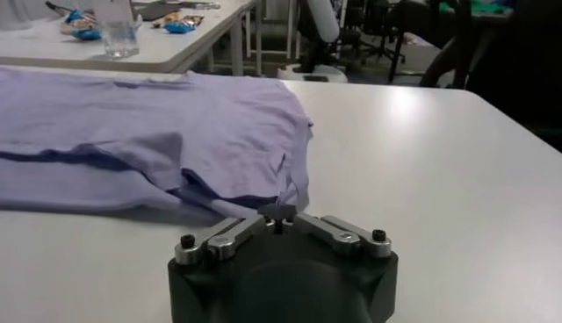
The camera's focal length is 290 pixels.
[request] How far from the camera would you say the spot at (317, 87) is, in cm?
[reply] 50.6 centimeters.
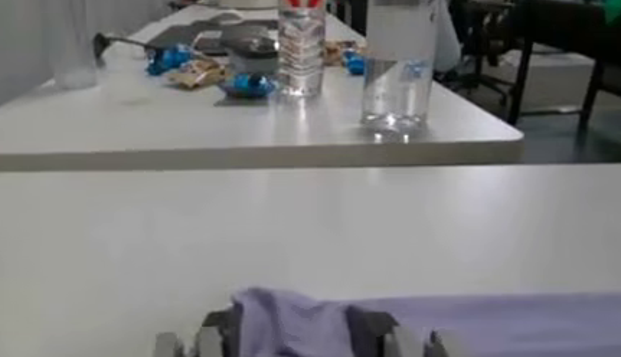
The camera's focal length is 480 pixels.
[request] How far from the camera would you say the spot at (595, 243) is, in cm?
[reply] 29.9 centimeters.
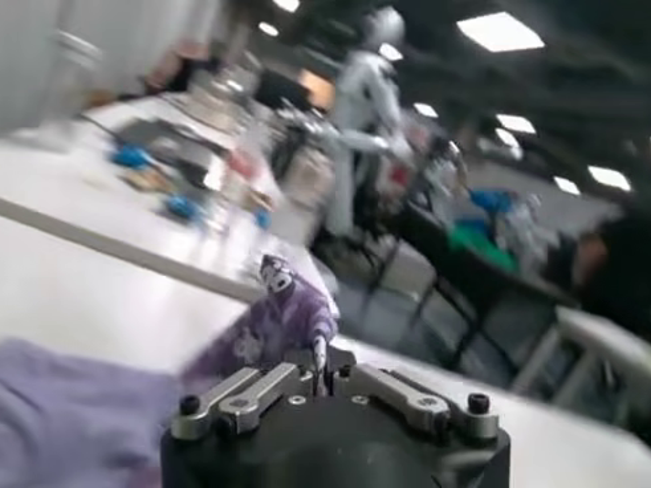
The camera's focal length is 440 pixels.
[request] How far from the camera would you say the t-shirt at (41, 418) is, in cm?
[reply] 24.9 centimeters.
